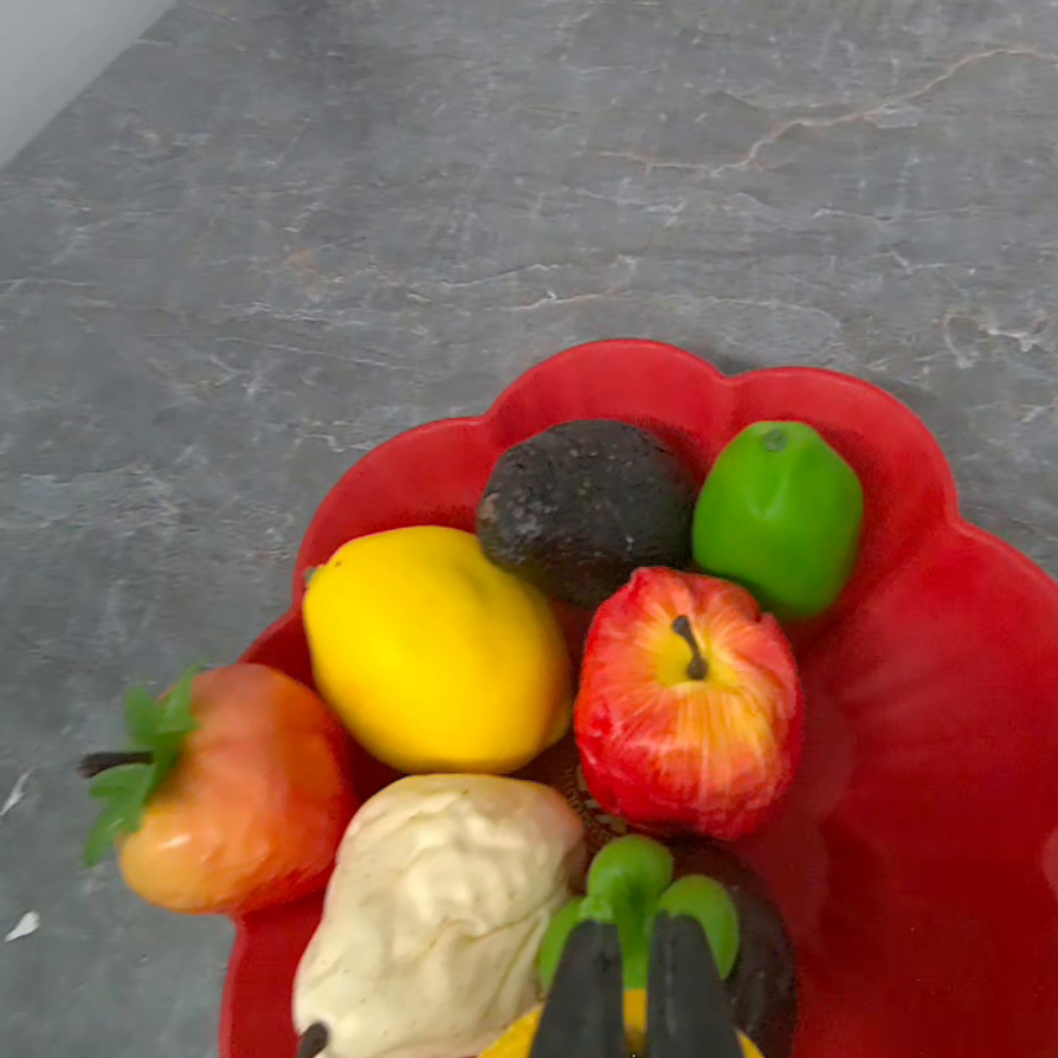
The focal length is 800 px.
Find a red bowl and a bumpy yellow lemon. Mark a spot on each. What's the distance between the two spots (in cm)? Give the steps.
Red bowl: at (957, 704), depth: about 23.4 cm
Bumpy yellow lemon: at (437, 650), depth: about 22.5 cm
Gap in the image plane: about 15.2 cm
Depth gap = 23.4 - 22.5 = 0.9 cm
Distance = sqrt(gap in the image plane^2 + depth gap^2) = sqrt(15.2^2 + 0.9^2) = 15.2 cm
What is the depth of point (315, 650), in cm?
23.5
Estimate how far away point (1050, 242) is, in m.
0.34
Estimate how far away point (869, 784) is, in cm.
24.5
